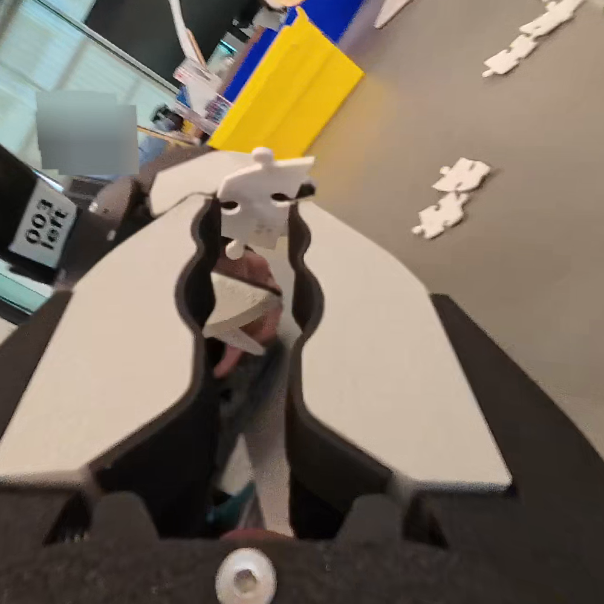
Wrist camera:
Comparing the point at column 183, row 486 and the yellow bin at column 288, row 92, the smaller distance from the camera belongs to the point at column 183, row 486.
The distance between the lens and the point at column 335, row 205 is 463 millimeters.
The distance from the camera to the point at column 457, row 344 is 88 millimeters.
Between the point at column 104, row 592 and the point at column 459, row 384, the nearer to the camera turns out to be the point at column 104, row 592.
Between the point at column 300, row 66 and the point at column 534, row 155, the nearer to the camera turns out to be the point at column 534, row 155.
